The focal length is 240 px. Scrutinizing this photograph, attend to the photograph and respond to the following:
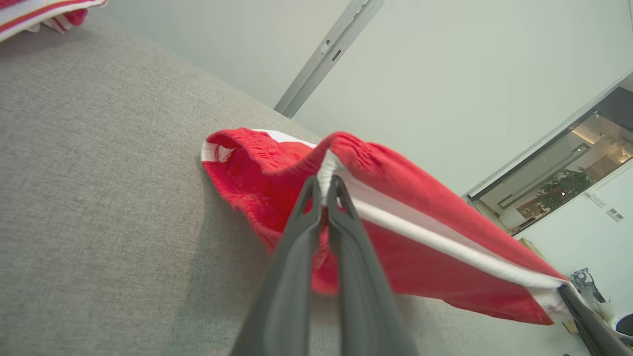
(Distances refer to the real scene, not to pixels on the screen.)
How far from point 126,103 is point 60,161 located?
0.083m

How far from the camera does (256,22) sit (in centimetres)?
57.1

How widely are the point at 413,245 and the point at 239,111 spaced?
273mm

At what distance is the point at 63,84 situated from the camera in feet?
0.581

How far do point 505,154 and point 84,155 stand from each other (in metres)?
1.231

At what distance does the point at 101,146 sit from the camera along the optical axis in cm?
16.8

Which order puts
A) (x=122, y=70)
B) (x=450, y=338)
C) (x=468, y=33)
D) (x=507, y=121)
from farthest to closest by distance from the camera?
(x=507, y=121) > (x=468, y=33) > (x=450, y=338) > (x=122, y=70)

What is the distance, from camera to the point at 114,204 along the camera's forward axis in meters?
0.152

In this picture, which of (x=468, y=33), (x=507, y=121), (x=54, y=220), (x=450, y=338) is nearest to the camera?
(x=54, y=220)

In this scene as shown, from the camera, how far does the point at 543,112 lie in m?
0.845

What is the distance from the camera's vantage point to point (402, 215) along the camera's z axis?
0.483 feet

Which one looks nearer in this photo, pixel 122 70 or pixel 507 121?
pixel 122 70

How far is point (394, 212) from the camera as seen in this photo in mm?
146

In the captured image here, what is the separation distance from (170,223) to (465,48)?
804 mm

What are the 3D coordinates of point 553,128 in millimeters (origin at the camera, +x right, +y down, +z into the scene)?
(911, -165, 894)

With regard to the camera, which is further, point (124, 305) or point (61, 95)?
point (61, 95)

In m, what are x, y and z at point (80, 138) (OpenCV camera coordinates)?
(-0.165, -0.023, 0.162)

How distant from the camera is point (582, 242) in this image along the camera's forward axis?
2377 millimetres

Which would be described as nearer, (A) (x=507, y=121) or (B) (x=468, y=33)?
(B) (x=468, y=33)

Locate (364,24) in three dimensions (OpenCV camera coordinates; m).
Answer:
(0.118, -0.364, 0.594)

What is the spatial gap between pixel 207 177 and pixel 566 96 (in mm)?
1176

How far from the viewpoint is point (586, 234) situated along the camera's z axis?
2375 mm

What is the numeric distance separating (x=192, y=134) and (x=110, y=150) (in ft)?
0.243
